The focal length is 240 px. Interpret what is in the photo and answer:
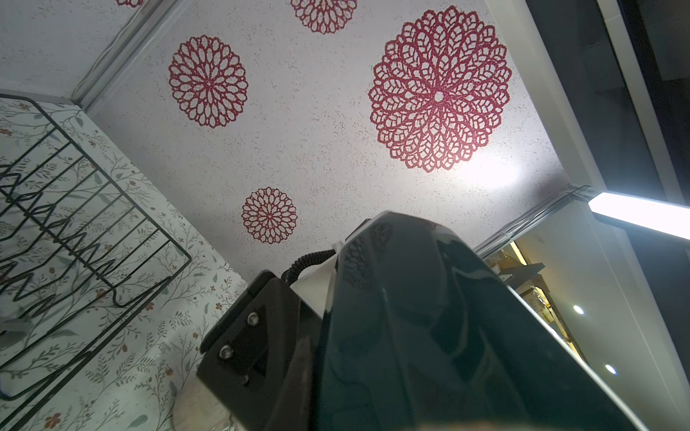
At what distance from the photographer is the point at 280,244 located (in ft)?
2.52

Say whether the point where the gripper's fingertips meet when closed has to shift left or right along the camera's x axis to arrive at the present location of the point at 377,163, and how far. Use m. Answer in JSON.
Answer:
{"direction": "right", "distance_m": 0.141}

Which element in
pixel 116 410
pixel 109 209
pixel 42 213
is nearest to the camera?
pixel 116 410

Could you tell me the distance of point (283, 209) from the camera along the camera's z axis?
2.409ft

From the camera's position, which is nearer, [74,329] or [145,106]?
[74,329]

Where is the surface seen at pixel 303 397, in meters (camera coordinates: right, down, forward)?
(-0.006, 0.044, 0.062)

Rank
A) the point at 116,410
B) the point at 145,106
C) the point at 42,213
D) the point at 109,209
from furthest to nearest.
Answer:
the point at 145,106, the point at 109,209, the point at 42,213, the point at 116,410

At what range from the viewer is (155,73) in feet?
2.03

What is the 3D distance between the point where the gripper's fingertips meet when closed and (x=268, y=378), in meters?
0.06

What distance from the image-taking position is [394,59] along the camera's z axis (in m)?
0.62

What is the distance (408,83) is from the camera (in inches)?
25.04

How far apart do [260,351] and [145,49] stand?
0.76 metres

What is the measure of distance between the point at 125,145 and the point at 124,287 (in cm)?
44.2

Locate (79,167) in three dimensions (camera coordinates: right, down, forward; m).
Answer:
(-0.499, -0.088, 0.484)

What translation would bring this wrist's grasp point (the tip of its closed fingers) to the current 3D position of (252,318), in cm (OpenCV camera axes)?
(-4.7, 1.0, 5.5)

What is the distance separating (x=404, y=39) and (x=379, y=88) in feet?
0.39

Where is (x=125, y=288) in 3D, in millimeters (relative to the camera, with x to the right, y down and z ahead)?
(-352, 122, 421)

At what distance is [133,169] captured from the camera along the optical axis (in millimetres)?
601

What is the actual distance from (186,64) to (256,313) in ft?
2.29

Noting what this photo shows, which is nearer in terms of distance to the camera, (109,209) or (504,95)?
(109,209)

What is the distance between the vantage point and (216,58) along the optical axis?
609mm

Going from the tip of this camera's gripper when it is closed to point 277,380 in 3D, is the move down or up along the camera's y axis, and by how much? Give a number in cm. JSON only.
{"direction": "down", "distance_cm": 3.5}

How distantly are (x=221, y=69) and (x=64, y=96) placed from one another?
1.198 feet

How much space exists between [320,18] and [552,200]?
830mm

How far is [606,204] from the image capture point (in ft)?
2.00

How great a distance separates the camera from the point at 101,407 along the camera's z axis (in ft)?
1.01

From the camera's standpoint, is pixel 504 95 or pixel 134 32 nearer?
pixel 134 32
